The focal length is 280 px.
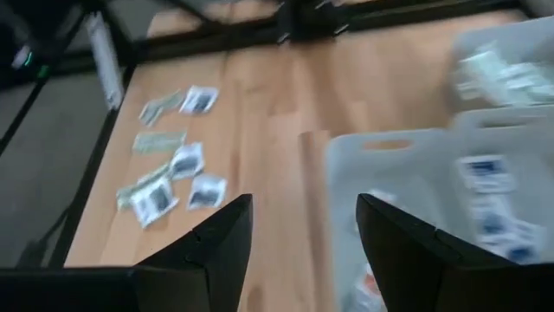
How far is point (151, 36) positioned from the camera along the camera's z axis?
1.911ft

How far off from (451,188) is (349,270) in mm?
146

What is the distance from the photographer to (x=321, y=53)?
1.690 feet

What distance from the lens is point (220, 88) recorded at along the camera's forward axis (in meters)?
0.50

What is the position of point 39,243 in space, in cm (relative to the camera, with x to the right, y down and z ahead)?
(-30.0, 10.8, 34.2)

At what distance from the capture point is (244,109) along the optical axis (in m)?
0.46

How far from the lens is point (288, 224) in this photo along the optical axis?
0.34 m

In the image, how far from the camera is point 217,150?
423mm

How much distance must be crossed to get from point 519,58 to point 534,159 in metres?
0.16

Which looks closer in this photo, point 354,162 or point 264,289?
point 264,289

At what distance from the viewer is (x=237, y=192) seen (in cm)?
37.9

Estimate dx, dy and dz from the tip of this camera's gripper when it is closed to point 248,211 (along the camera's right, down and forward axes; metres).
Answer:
(-0.022, 0.000, -0.015)

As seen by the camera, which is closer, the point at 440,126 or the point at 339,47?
the point at 440,126

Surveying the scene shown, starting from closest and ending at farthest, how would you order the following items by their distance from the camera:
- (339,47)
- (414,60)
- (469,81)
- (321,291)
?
(321,291)
(469,81)
(414,60)
(339,47)

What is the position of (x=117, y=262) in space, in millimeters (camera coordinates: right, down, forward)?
(-206, 132, 347)

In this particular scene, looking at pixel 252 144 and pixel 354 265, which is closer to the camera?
pixel 354 265

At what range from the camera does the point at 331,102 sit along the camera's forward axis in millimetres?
445

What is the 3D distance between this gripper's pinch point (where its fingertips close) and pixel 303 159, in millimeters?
286

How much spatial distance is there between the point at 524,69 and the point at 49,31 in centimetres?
86.1

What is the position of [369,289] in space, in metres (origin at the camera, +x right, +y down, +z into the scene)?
(0.090, 0.137, 0.289)

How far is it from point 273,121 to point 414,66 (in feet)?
0.83

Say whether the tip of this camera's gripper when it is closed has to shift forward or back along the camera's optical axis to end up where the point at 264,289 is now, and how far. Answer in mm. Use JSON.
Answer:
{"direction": "forward", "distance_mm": 199}

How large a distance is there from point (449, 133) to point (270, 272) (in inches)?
9.63

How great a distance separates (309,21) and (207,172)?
339mm

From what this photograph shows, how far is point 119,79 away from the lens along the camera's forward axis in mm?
553

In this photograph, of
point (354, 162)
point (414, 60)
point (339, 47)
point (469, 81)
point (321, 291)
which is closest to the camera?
point (321, 291)

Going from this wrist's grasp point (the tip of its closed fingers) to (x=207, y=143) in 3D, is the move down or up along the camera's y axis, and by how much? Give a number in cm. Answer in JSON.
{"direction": "up", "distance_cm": 3.8}
